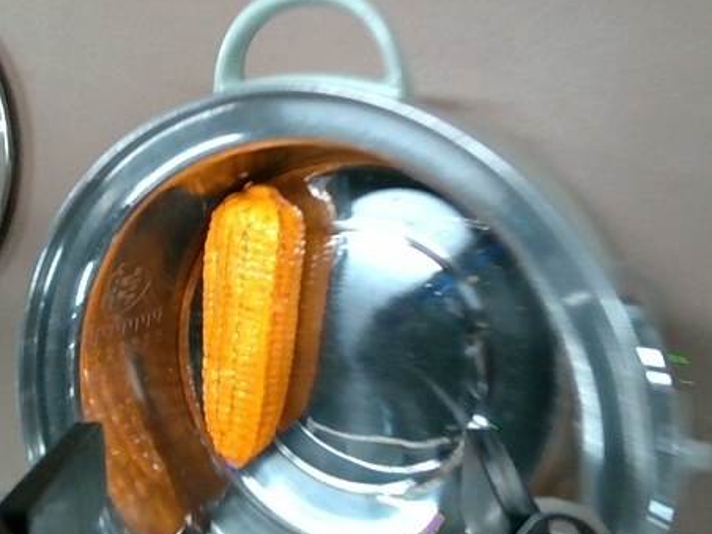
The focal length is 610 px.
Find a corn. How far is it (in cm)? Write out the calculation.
Position in the image: (252, 322)
Opposite edges: (226, 461), (266, 185)
Span in pixels = sqrt((266 - 226)**2 + (461 - 185)**2) = 279 px
Actual span ~ 13.0 cm
Distance = focal length * actual span / span in pixels = 610 * 13.0 / 279 = 28.4 cm
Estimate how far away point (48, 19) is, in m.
0.407
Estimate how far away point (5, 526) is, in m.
0.109
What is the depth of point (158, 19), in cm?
37.6
